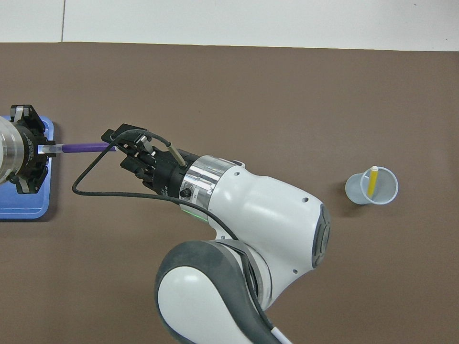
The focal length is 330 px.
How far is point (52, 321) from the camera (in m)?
0.817
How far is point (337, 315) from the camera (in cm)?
83.2
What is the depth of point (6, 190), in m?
0.860
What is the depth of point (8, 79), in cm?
91.5
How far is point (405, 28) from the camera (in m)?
0.946
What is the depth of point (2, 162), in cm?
34.9
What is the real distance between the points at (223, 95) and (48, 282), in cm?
67.3
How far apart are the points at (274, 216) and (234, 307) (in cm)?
11.0
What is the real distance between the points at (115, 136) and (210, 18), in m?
0.634
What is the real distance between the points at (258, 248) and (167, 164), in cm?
16.6
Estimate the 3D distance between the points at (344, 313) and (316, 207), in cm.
62.0
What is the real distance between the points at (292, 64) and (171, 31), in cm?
35.7
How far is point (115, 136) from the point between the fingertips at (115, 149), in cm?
8.5
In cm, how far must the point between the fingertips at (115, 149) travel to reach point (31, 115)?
13.5
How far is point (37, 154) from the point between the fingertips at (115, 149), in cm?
13.6
